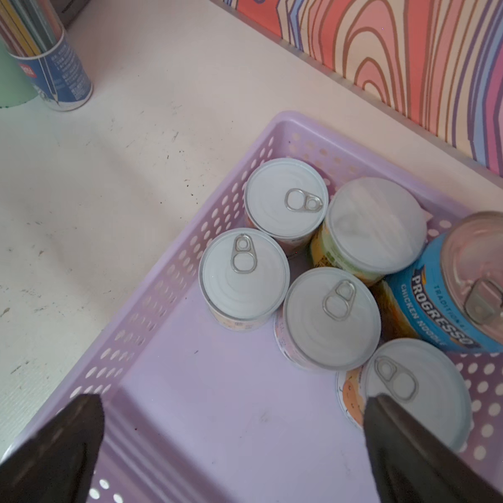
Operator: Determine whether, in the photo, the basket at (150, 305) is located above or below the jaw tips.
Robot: above
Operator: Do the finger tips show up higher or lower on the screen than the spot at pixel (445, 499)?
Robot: higher
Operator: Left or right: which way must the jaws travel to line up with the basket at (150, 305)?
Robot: left
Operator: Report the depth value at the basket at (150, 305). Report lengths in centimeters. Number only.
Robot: 23.1
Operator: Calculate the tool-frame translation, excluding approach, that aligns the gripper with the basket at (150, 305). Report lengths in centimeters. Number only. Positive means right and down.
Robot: (-7.5, 5.2)
